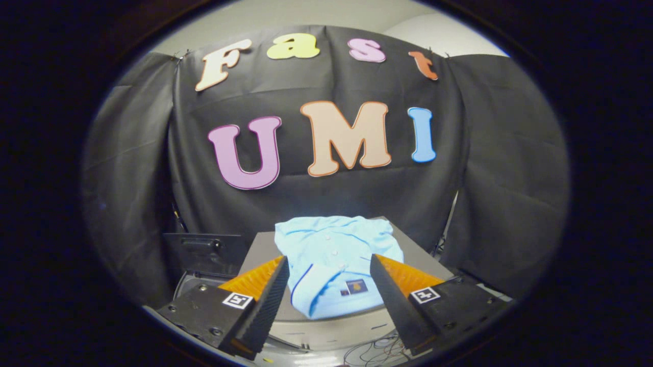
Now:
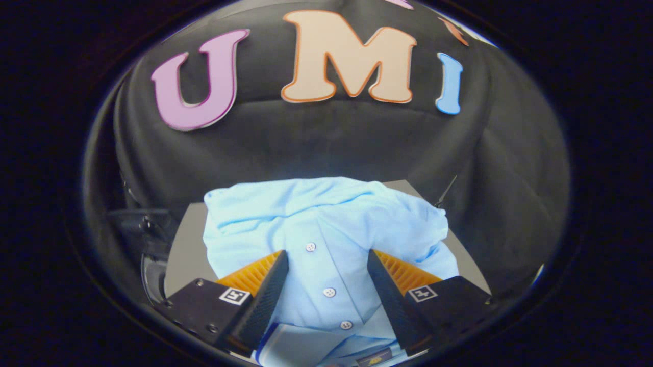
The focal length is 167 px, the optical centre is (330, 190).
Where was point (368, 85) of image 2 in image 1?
[358, 158]
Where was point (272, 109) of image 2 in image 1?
[302, 179]
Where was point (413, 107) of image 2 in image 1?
[394, 165]
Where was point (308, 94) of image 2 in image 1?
[323, 170]
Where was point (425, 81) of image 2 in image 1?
[399, 141]
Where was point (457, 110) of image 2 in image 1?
[432, 156]
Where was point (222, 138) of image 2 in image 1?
[269, 197]
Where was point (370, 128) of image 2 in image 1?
[365, 187]
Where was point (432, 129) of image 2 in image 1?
[413, 179]
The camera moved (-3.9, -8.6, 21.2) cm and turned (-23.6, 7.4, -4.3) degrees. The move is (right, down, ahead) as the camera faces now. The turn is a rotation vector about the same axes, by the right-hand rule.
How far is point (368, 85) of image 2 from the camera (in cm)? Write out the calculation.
Match in image 1: (358, 158)
Lens distortion: too large to triangulate
Depth by eye: about 32.6 cm
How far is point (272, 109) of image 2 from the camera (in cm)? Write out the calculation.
Match in image 1: (302, 179)
Lens distortion: too large to triangulate
Depth by eye: about 32.1 cm
